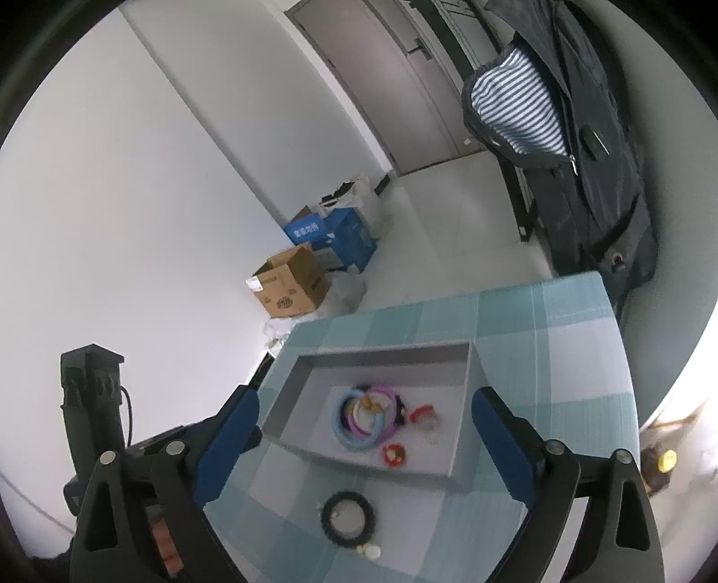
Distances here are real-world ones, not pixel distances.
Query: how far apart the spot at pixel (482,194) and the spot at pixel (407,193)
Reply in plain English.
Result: The straight-line distance between the spot at pixel (482,194) and the spot at pixel (407,193) is 69 centimetres.
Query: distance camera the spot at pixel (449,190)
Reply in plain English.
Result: The distance between the camera and the spot at pixel (449,190) comes out to 157 centimetres.
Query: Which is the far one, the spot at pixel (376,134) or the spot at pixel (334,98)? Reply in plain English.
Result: Seen from the camera, of the spot at pixel (376,134) and the spot at pixel (334,98) the further one is the spot at pixel (376,134).
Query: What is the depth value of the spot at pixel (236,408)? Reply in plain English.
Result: Relative to the camera, the spot at pixel (236,408) sits at a depth of 8 centimetres.
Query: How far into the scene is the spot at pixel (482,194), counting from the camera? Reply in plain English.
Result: In camera coordinates, the spot at pixel (482,194) has a depth of 133 centimetres.
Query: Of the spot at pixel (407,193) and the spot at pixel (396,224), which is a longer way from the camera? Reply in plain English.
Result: Of the two, the spot at pixel (407,193) and the spot at pixel (396,224), the farther is the spot at pixel (407,193).
